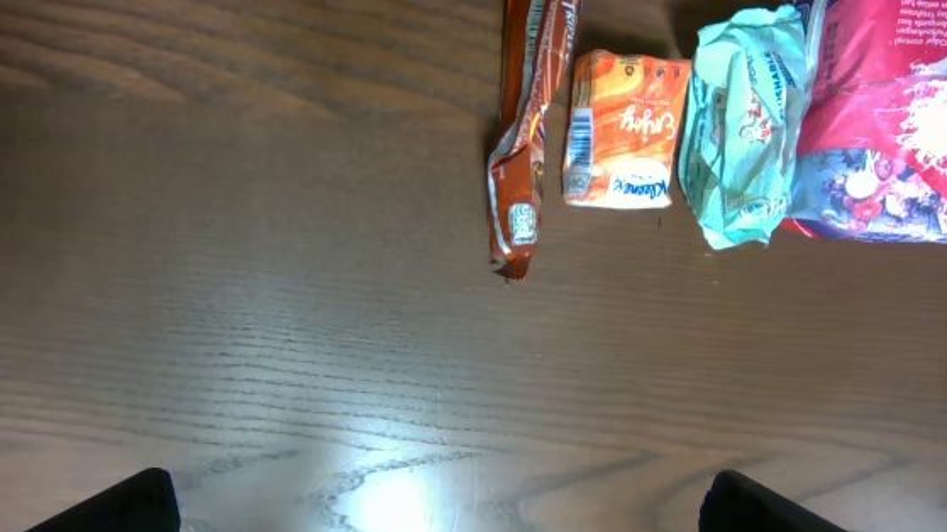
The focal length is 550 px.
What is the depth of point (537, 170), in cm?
27.0
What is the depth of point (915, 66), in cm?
24.8
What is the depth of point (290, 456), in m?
0.312
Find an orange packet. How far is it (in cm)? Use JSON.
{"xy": [627, 87], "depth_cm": 26.1}
